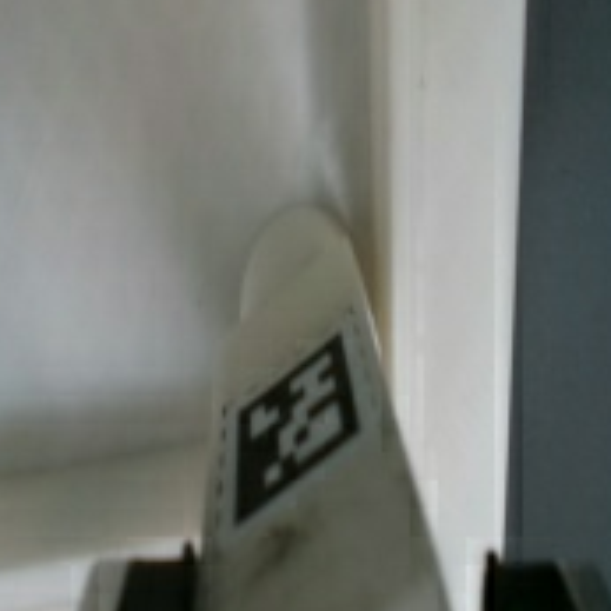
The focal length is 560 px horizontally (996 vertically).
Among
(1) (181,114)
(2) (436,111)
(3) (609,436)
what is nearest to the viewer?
(2) (436,111)

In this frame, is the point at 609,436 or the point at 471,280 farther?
the point at 609,436

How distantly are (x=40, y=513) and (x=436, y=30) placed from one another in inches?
4.65

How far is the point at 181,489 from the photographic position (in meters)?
0.147

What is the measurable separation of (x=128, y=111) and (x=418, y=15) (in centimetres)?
7.1

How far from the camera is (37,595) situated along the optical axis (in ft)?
0.442

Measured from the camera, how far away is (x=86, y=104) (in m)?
0.136

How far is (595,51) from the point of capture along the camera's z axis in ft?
0.471

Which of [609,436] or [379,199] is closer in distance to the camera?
[379,199]

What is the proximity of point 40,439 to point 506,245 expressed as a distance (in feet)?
0.406

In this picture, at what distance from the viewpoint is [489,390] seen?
12.8cm

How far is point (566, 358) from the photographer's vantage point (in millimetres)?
161

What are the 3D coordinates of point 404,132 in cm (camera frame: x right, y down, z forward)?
(2.0, -2.0, 11.5)

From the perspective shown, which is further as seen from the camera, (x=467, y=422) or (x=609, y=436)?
(x=609, y=436)

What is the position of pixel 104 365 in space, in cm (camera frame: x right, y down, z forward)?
(-5.4, 0.9, 15.0)

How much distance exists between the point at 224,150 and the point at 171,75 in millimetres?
16

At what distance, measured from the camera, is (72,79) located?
135mm

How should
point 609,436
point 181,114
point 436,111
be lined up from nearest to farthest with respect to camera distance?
1. point 436,111
2. point 181,114
3. point 609,436

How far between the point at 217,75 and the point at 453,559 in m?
0.089

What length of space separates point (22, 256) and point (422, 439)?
0.338ft

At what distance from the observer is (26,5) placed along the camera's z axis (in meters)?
0.130

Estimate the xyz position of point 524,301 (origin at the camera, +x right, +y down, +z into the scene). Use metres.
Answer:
(0.061, -0.001, 0.156)

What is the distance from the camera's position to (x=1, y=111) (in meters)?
0.135
